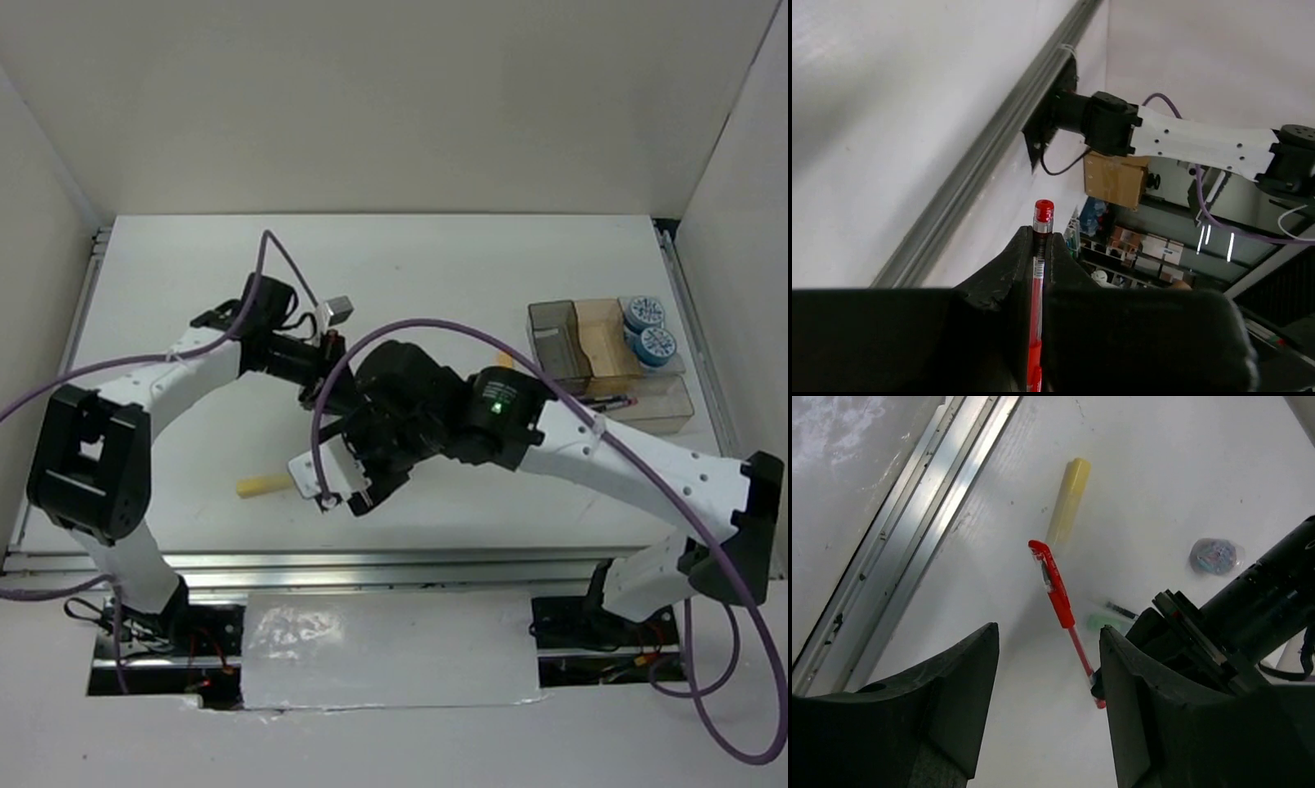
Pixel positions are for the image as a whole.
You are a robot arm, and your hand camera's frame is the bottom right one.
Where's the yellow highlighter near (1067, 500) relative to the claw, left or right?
right

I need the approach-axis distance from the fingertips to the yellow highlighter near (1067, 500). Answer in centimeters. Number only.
24.6

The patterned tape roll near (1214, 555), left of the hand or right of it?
right

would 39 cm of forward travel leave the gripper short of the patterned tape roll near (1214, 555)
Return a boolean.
False

